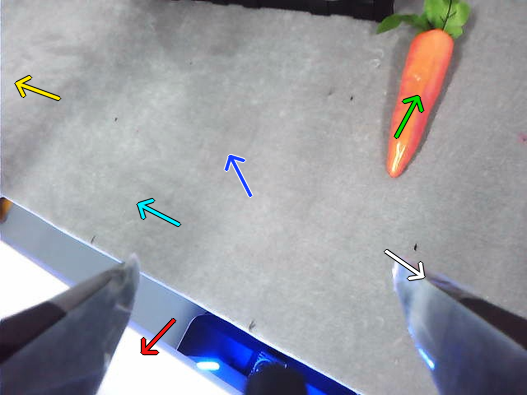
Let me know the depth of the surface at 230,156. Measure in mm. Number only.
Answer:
407
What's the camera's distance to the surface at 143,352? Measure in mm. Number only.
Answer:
368
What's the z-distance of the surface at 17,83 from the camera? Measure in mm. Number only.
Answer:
568
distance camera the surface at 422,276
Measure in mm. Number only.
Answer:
116
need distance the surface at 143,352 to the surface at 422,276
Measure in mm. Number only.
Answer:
331
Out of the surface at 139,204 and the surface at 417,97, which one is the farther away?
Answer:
surface at 139,204
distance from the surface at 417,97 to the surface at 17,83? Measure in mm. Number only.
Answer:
574
